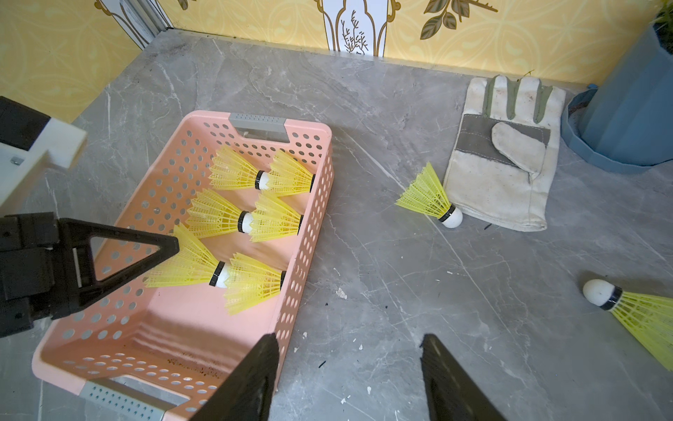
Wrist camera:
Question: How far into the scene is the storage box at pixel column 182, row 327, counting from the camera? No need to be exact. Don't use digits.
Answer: Eleven inches.

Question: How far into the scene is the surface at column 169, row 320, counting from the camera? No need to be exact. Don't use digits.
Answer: Twelve inches.

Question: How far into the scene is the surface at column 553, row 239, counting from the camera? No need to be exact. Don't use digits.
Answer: Twelve inches.

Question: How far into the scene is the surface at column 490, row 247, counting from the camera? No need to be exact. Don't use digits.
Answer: Twelve inches.

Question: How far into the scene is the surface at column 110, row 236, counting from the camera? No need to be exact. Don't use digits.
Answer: Seven inches.

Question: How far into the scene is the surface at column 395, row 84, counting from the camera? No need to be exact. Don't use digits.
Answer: Seventeen inches.

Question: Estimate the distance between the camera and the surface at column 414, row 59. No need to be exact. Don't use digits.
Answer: Nineteen inches.

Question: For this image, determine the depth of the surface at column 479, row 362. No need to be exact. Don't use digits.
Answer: Ten inches.

